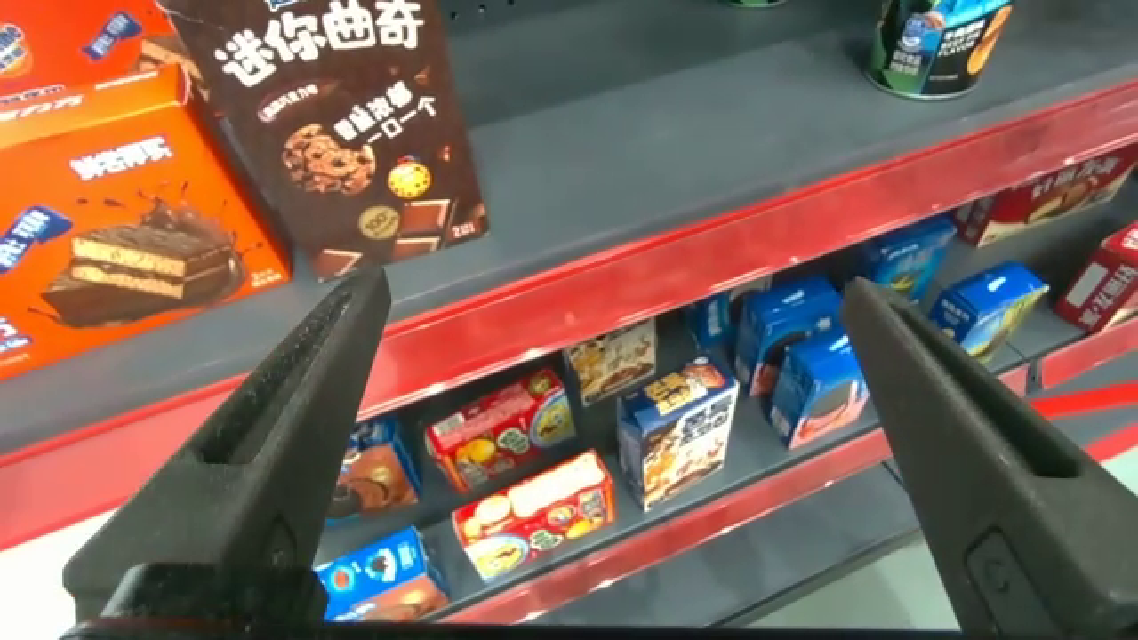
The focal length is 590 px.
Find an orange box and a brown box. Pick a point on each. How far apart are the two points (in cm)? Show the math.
Orange box: at (136, 242), depth ~ 23.5 cm
Brown box: at (326, 70), depth ~ 20.7 cm
Difference in the image plane ~ 10.5 cm
Depth difference = 23.5 - 20.7 = 2.8 cm
Total distance = sqrt(difference in the image plane**2 + depth difference**2) = sqrt(10.5**2 + 2.8**2) = 10.9 cm
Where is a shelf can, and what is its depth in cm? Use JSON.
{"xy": [937, 34], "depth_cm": 32.6}
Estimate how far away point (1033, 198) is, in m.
0.757
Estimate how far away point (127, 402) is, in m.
0.243
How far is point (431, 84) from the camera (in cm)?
22.4
